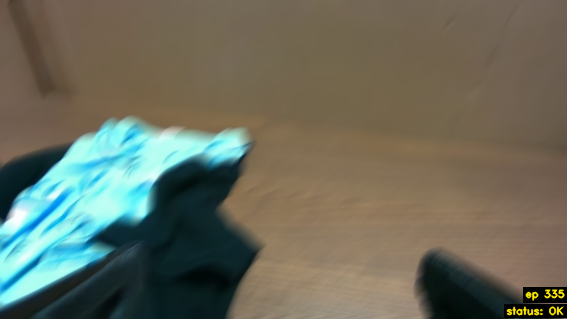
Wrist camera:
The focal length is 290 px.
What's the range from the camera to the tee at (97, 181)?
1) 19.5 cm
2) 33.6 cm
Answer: 2)
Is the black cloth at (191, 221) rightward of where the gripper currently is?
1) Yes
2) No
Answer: 2)
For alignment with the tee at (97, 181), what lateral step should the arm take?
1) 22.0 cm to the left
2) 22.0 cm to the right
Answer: 1)
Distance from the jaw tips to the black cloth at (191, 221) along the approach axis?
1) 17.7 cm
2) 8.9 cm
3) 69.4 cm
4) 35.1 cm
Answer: 1)
